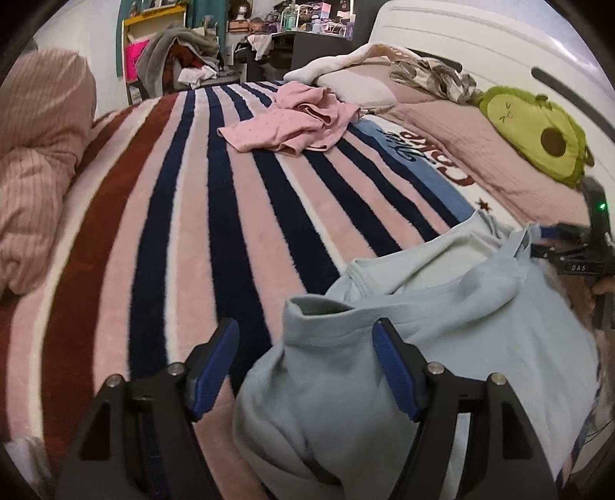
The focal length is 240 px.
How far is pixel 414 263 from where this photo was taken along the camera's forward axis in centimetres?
19.1

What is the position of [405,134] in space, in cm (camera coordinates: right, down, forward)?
(23.1, -29.3, 46.0)

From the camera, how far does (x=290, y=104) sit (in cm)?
35.1

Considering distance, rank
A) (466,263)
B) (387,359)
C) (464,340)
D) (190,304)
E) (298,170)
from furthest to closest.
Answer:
(298,170)
(466,263)
(190,304)
(464,340)
(387,359)

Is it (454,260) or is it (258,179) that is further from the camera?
(258,179)

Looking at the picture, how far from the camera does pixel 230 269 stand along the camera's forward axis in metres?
0.178

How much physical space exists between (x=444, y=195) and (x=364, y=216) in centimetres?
16.4

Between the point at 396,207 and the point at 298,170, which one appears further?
the point at 298,170

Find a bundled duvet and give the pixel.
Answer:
[38,161]

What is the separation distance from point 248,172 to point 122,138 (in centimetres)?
38.7

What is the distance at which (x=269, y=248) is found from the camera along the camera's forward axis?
19.8cm

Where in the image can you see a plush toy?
(538, 134)

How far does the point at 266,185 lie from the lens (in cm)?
26.4

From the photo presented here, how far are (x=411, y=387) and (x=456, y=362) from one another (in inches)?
3.16

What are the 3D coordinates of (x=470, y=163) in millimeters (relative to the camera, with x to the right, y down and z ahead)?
(332, -195, 363)

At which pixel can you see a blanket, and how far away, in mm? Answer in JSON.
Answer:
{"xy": [161, 215], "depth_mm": 209}

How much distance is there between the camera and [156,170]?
270 millimetres

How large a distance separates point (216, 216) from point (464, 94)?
723mm

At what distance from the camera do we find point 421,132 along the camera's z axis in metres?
0.454

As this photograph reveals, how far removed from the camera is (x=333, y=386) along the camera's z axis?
11.0 centimetres
